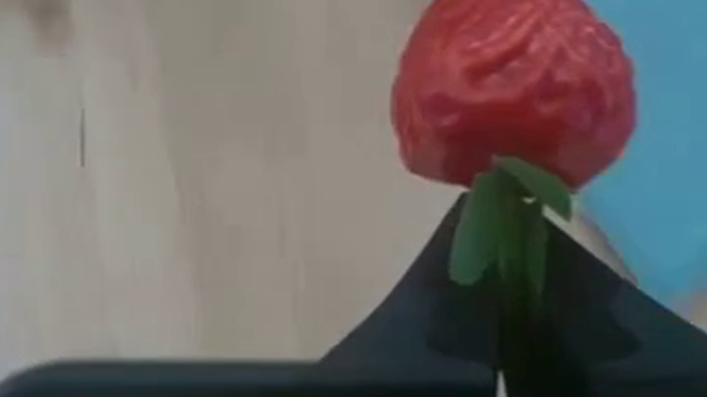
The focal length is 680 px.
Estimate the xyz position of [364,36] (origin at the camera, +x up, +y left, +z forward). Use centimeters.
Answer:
(8.5, -0.6, 35.0)

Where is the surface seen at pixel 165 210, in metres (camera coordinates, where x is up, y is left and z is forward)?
(-0.005, 0.095, 0.362)

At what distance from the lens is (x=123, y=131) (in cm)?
37.9

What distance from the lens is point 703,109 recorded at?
283 mm

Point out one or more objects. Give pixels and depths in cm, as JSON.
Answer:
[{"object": "red strawberry", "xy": [512, 61], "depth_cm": 8.3}]

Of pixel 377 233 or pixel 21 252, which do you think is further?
pixel 21 252

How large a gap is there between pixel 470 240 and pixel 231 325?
26.7 centimetres

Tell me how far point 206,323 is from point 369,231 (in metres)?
0.090

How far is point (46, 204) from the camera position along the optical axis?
383 mm

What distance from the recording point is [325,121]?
0.347 metres

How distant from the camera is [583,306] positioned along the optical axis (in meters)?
0.070

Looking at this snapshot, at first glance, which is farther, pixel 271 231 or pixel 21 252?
pixel 21 252

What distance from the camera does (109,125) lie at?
383mm

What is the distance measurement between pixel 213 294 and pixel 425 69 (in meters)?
0.274

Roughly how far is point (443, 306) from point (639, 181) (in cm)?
23.7

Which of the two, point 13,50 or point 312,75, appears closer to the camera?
point 312,75

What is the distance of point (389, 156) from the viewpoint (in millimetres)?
333

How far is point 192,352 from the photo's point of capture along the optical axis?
34.2 cm
